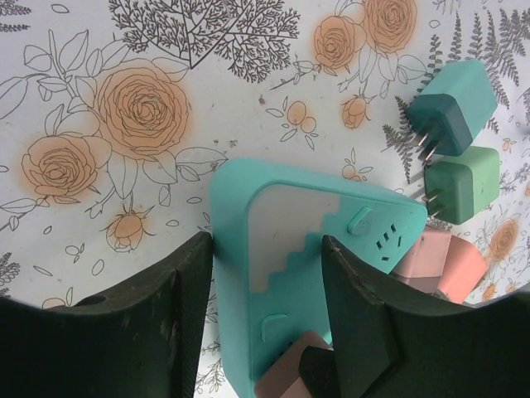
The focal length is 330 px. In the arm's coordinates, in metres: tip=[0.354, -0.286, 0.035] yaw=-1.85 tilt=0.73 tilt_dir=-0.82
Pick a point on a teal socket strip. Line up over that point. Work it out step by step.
Teal socket strip: at (290, 211)
Going straight down, the gripper lands at: (264, 240)
Gap right in the picture: about 0.004 m
Gap up in the picture: about 0.019 m
Picture right, in the arm's axes = (cos(yaw), sin(yaw)) = (cos(-1.85), sin(-1.85)) = (-0.276, -0.961)
Picture up, in the arm's axes = (-sin(yaw), cos(yaw)) = (0.961, -0.276)
Move = gap right * picture right + gap up * picture up = 0.004 * (-0.276, -0.961) + 0.019 * (0.961, -0.276) = (0.017, -0.009) m
New position = tip + move = (0.354, -0.286) + (0.017, -0.009) = (0.371, -0.295) m
Length of the move = sqrt(0.017^2 + (-0.009)^2) = 0.019 m
Already lined up (within 0.02 m)? 0.019 < 0.02, so yes
